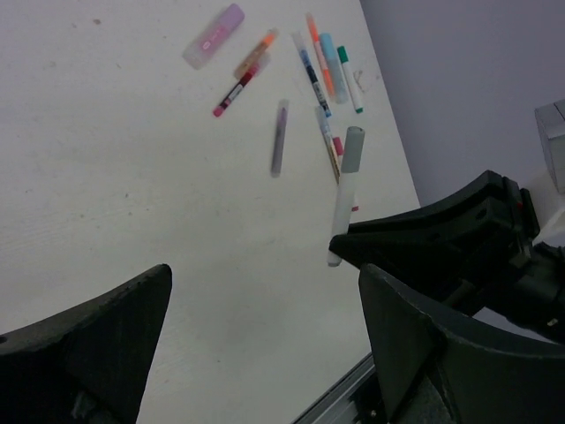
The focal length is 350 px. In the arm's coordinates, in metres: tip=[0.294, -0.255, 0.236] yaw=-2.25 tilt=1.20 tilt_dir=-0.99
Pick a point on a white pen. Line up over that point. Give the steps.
White pen: pixel (356, 134)
Going straight down, the gripper lands at: (125, 286)
Offset right in the picture ≈ 0.072 m
Offset up in the picture ≈ 0.091 m
Picture right, in the arm's axes = (cos(yaw), sin(yaw)) = (cos(-2.25), sin(-2.25)) = (-0.628, -0.778)
Picture up, in the arm's axes = (-sin(yaw), cos(yaw)) = (0.778, -0.628)
Move = offset right * picture right + offset up * picture up = 0.072 * (-0.628, -0.778) + 0.091 * (0.778, -0.628) = (0.026, -0.113) m
Target = tip + move = (0.294, -0.255) + (0.026, -0.113) = (0.320, -0.368) m
Distance to move = sqrt(0.026^2 + (-0.113)^2) = 0.116 m
Lined up before the move (within 0.02 m)? 0.116 >= 0.02, so no
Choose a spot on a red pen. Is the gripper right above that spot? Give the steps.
Red pen: pixel (263, 61)
Going straight down, the gripper lands at: (125, 286)
Offset right in the picture ≈ 0.148 m
Offset up in the picture ≈ 0.320 m
Picture right, in the arm's axes = (cos(yaw), sin(yaw)) = (cos(-2.25), sin(-2.25)) = (-0.628, -0.778)
Picture up, in the arm's axes = (-sin(yaw), cos(yaw)) = (0.778, -0.628)
Move = offset right * picture right + offset up * picture up = 0.148 * (-0.628, -0.778) + 0.320 * (0.778, -0.628) = (0.156, -0.316) m
Target = tip + move = (0.294, -0.255) + (0.156, -0.316) = (0.450, -0.571) m
Distance to move = sqrt(0.156^2 + (-0.316)^2) = 0.352 m
Lined up (within 0.02 m)? 0.352 >= 0.02, so no
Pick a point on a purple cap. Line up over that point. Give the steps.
Purple cap: pixel (232, 17)
Going straight down, the gripper lands at: (125, 286)
Offset right in the picture ≈ 0.087 m
Offset up in the picture ≈ 0.346 m
Picture right, in the arm's axes = (cos(yaw), sin(yaw)) = (cos(-2.25), sin(-2.25)) = (-0.628, -0.778)
Picture up, in the arm's axes = (-sin(yaw), cos(yaw)) = (0.778, -0.628)
Move = offset right * picture right + offset up * picture up = 0.087 * (-0.628, -0.778) + 0.346 * (0.778, -0.628) = (0.215, -0.285) m
Target = tip + move = (0.294, -0.255) + (0.215, -0.285) = (0.509, -0.540) m
Distance to move = sqrt(0.215^2 + (-0.285)^2) = 0.357 m
Lined up before the move (within 0.02 m)? 0.357 >= 0.02, so no
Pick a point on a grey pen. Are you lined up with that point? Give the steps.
Grey pen: pixel (283, 106)
Going straight down, the gripper lands at: (125, 286)
Offset right in the picture ≈ 0.187 m
Offset up in the picture ≈ 0.263 m
Picture right, in the arm's axes = (cos(yaw), sin(yaw)) = (cos(-2.25), sin(-2.25)) = (-0.628, -0.778)
Picture up, in the arm's axes = (-sin(yaw), cos(yaw)) = (0.778, -0.628)
Move = offset right * picture right + offset up * picture up = 0.187 * (-0.628, -0.778) + 0.263 * (0.778, -0.628) = (0.087, -0.311) m
Target = tip + move = (0.294, -0.255) + (0.087, -0.311) = (0.381, -0.566) m
Distance to move = sqrt(0.087^2 + (-0.311)^2) = 0.323 m
Lined up (within 0.02 m)? 0.323 >= 0.02, so no
